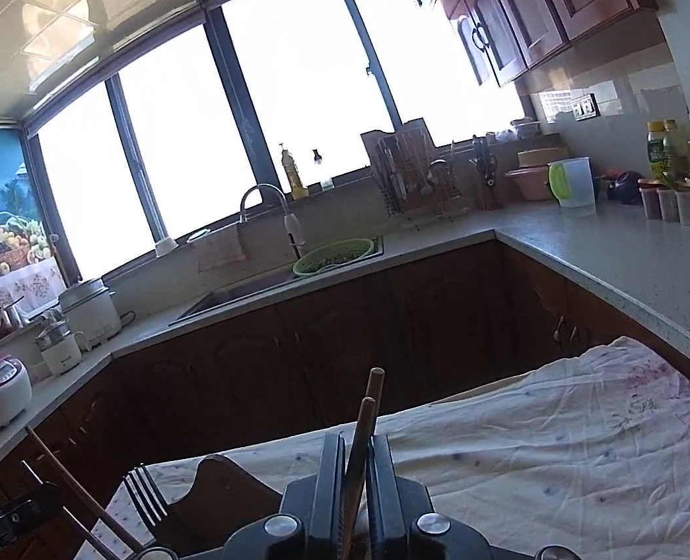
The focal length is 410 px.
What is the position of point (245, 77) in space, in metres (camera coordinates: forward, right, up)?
(1.802, -0.482, 1.019)

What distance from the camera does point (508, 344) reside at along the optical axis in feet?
4.011

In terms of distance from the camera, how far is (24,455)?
31.91 inches

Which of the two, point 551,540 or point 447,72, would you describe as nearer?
point 551,540

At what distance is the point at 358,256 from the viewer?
1.368 m

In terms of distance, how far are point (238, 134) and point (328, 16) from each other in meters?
0.748

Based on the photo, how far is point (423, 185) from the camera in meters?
1.478

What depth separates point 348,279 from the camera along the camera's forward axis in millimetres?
1230

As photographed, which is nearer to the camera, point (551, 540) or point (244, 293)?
point (551, 540)

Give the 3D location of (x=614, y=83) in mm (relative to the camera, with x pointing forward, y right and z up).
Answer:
(987, 845, 673)

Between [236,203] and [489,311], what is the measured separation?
132.6 centimetres

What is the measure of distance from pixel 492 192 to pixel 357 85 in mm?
823

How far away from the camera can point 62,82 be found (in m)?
1.763

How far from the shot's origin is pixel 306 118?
1829 millimetres

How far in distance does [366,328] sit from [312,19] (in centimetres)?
154.1

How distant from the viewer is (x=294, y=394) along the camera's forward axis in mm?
1335

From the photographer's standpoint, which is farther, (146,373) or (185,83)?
(185,83)

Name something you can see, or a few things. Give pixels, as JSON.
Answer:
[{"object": "fork", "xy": [146, 499]}]
